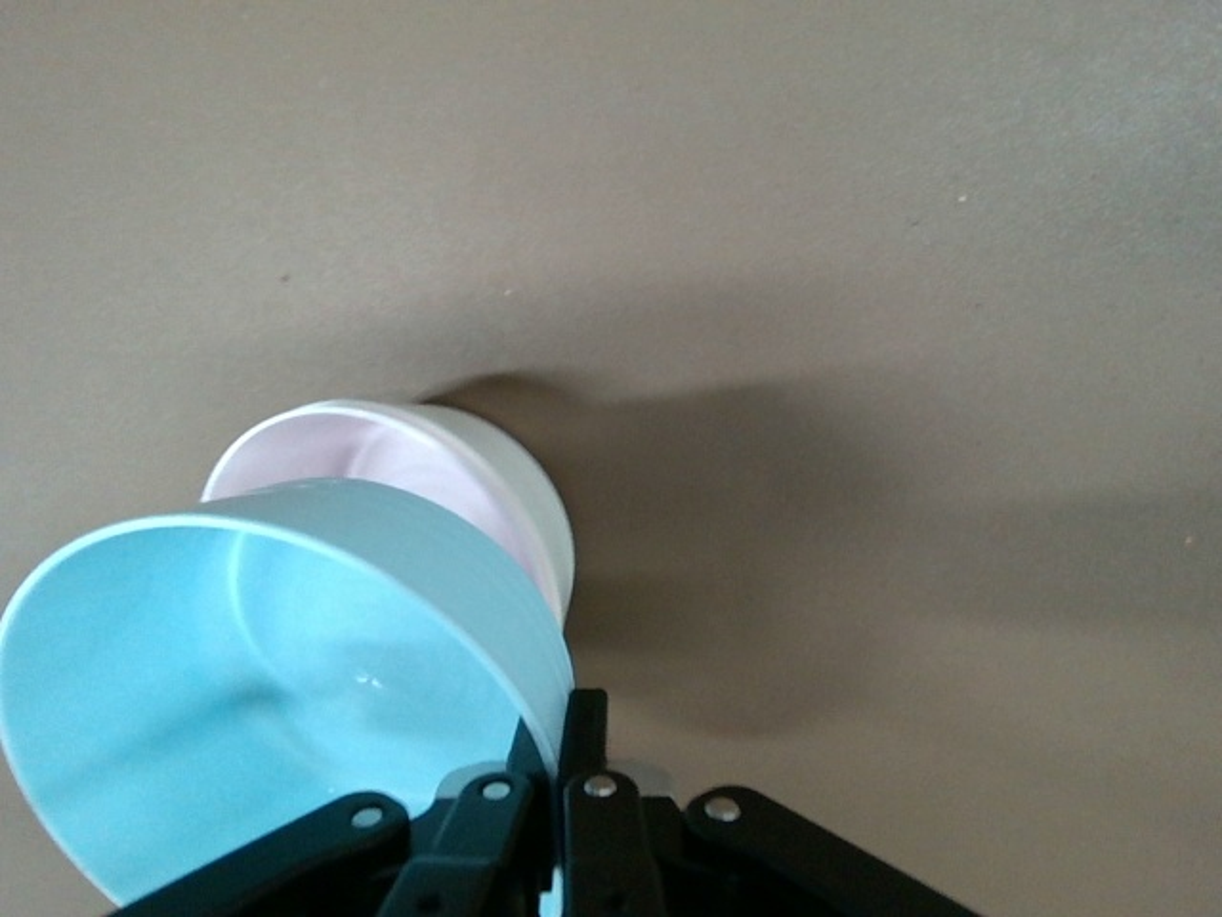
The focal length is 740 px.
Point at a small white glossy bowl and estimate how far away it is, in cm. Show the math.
Location: (522, 499)
Opposite edges: (252, 428), (572, 536)
Size in pixels = sqrt((572 - 252)^2 + (536 - 428)^2) = 338 px
Physical size: about 9.9 cm
Depth = focal length * physical size / size in pixels = 740 * 9.9 / 338 = 21.7 cm
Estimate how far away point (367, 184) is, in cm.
23.1
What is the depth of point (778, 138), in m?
0.196
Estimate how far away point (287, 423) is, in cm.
20.8
